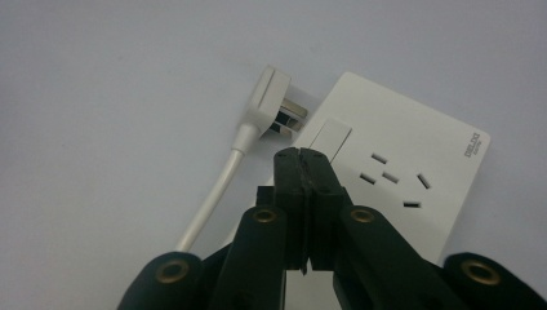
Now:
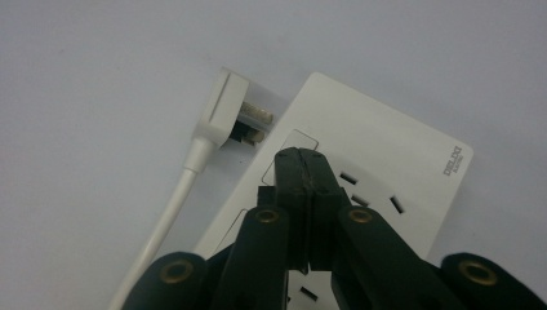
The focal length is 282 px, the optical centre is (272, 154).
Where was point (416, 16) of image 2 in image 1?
[433, 30]
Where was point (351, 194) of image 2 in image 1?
[382, 172]
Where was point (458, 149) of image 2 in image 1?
[476, 135]
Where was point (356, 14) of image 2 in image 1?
[379, 29]
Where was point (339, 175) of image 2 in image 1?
[371, 155]
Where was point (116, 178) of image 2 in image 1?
[166, 163]
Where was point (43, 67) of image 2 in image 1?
[104, 71]
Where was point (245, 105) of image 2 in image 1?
[285, 99]
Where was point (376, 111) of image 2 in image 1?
[401, 103]
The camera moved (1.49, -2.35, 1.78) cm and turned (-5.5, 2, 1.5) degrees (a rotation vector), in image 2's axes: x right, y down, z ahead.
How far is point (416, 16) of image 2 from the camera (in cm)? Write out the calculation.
In image 1: (433, 30)
Lens distortion: small
Corrected for the turn = (433, 30) rotated by (5.5, -2, -1.5) degrees = (424, -5)
Parallax in y = -5 - 16 = -21 px
Pixels from centre = -5 - 154 = -159 px
Depth = (focal length * move down - pixels from centre * move ahead) / parallax = (282 * (-2.35) - (-159) * 1.78) / (-21) = (-662.7 - (-283.02)) / (-21) = -379.68 / (-21) = 18.1 cm
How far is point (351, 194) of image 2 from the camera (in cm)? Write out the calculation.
In image 1: (382, 172)
Lens distortion: small
Corrected for the turn = (382, 172) rotated by (5.5, -2, -1.5) degrees = (371, 142)
Parallax in y = 142 - 194 = -52 px
Pixels from centre = 142 - 154 = -12 px
Depth = (focal length * move down - pixels from centre * move ahead) / parallax = (282 * (-2.35) - (-12) * 1.78) / (-52) = (-662.7 - (-21.36)) / (-52) = -641.34 / (-52) = 12.3 cm
